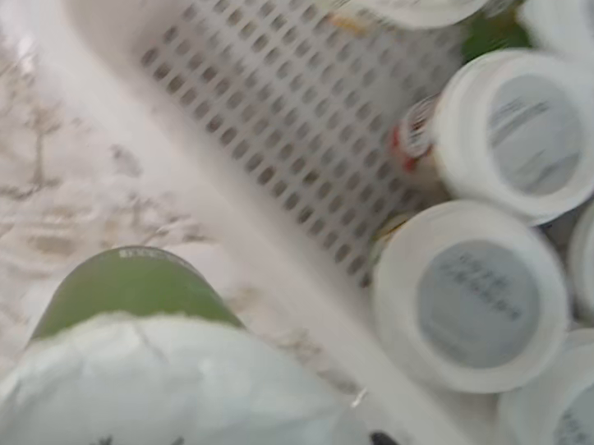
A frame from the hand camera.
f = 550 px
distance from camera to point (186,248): 29 centimetres
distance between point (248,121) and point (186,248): 7 centimetres
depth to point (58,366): 7 centimetres
